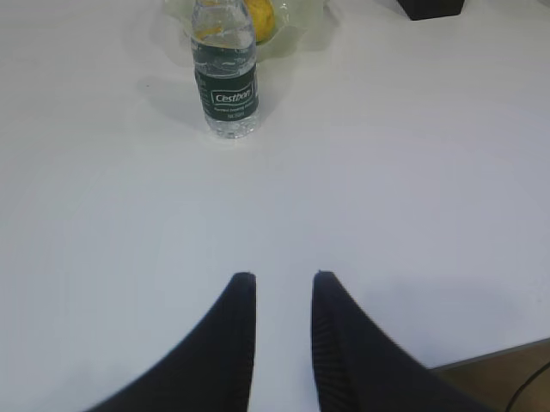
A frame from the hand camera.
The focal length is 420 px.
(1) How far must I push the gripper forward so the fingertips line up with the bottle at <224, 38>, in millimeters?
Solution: 289 mm
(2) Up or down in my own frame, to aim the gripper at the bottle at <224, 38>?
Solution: up
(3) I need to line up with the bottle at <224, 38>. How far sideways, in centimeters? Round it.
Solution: 5 cm to the left
